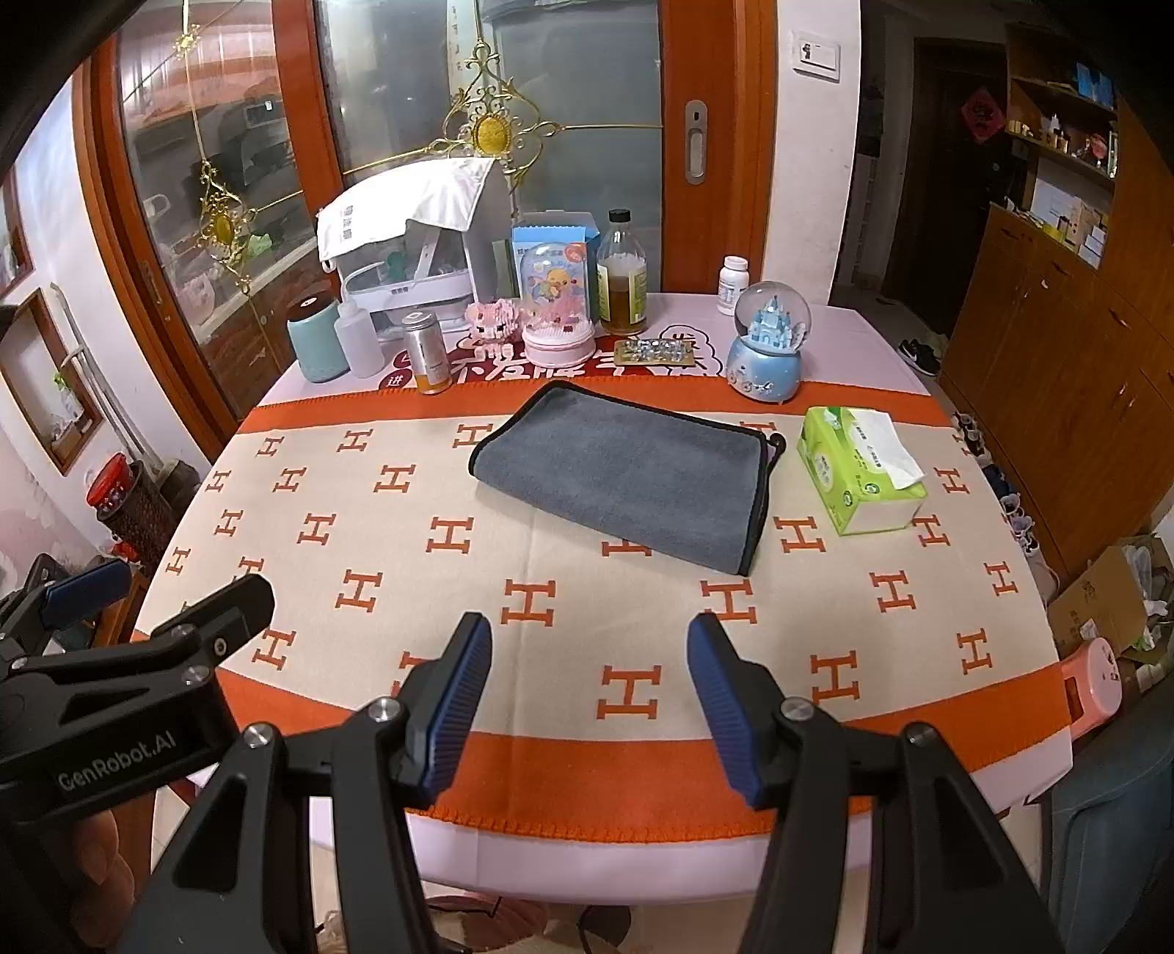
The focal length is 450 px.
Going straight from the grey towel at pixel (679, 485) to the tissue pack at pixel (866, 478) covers 7.5 inches.
